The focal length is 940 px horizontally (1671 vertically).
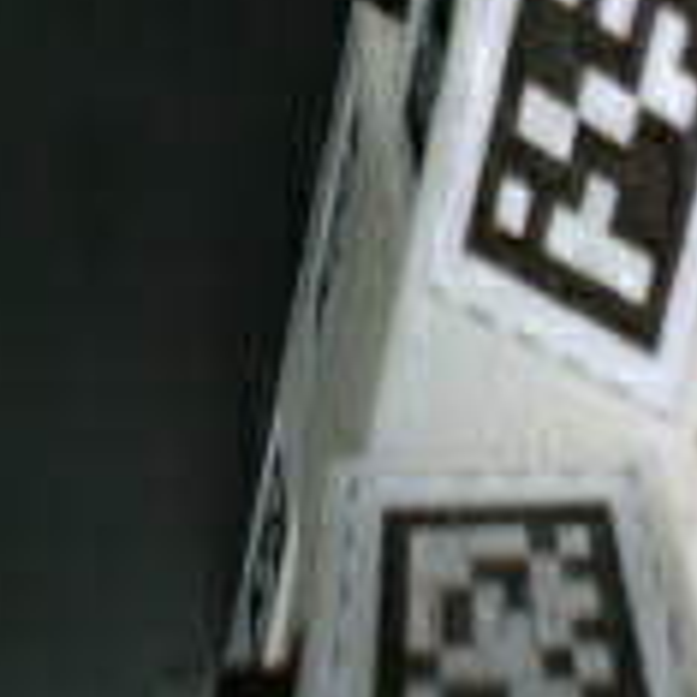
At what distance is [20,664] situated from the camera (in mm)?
206

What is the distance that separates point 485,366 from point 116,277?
0.119m

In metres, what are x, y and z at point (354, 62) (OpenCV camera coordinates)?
(0.001, -0.028, 0.163)

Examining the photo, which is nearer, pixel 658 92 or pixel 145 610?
pixel 658 92

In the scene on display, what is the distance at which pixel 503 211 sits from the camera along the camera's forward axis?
0.081 meters

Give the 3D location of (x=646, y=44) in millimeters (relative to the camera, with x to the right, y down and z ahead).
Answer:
(25, -15, 78)

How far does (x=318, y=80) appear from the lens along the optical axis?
0.180 m

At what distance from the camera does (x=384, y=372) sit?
0.084 meters

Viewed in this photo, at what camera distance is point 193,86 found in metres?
0.179

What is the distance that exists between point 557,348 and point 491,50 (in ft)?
0.055

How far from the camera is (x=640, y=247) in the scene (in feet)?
0.268

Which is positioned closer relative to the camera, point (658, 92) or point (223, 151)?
point (658, 92)

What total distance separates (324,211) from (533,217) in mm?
88

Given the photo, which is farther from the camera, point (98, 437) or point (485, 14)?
point (98, 437)

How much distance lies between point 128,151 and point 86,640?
0.061 metres

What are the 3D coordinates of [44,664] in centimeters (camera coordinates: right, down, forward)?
(-6.2, 3.6, 20.6)

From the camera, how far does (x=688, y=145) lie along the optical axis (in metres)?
0.080

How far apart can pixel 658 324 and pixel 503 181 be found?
0.054 feet

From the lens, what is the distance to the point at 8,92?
17.9 cm

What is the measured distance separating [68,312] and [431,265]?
0.123 m

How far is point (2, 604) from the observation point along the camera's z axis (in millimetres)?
203
